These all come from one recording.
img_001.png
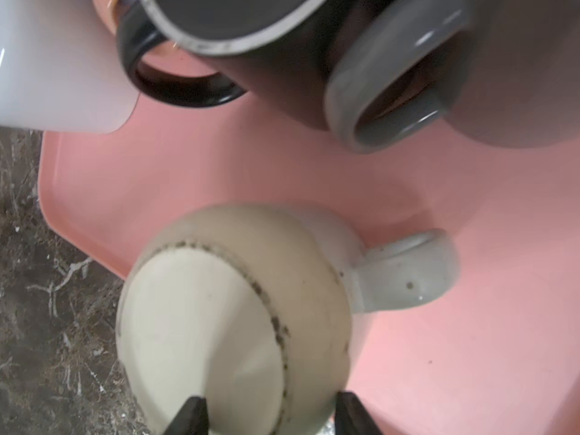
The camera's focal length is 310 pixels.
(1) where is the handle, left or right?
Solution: right
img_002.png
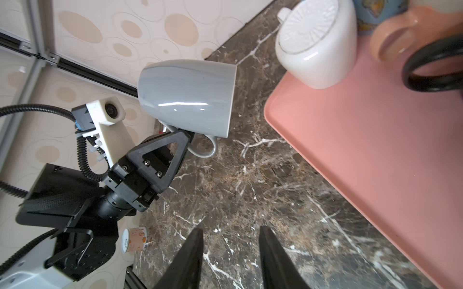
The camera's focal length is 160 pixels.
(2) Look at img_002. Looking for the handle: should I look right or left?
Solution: right
